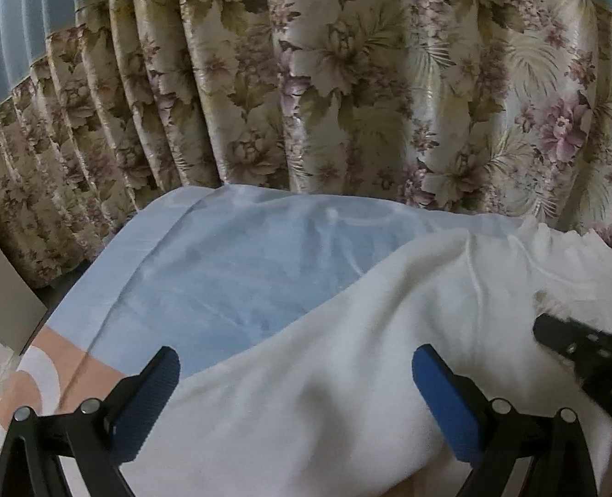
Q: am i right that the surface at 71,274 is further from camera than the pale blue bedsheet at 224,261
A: Yep.
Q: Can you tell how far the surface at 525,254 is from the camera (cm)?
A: 20.6
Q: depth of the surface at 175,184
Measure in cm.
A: 54.5
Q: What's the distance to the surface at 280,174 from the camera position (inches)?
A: 22.8
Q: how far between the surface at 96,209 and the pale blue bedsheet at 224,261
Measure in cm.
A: 84.9
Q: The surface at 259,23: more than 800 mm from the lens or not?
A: Nope.
